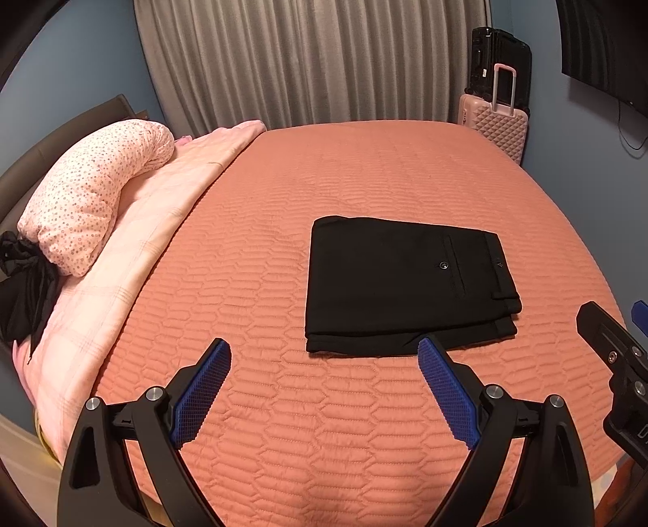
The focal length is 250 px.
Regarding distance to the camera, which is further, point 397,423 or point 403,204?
point 403,204

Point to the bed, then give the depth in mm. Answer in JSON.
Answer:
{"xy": [364, 170], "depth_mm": 735}

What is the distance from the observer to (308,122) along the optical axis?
1.531 m

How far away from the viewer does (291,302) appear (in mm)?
429

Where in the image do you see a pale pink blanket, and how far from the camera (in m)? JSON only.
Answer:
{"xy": [133, 259], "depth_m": 0.518}

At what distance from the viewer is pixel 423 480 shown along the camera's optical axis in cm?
22.2

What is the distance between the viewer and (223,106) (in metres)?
1.442

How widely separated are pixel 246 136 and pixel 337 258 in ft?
3.244

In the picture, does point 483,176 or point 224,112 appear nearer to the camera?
point 483,176

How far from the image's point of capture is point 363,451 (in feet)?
0.863

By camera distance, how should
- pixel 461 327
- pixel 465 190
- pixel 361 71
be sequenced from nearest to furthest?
pixel 461 327 → pixel 465 190 → pixel 361 71

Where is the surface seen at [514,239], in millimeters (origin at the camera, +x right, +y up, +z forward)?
(450, 88, 479)

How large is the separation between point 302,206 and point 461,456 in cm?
62.9

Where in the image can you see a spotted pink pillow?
(88, 202)

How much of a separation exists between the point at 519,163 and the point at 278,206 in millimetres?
1612

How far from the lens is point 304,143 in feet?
3.136

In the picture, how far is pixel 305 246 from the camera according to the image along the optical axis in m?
0.524

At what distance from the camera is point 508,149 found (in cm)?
114.4

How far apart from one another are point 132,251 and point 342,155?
75.6 cm

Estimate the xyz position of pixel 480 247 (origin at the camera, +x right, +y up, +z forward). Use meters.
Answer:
(0.311, 0.058, 0.440)
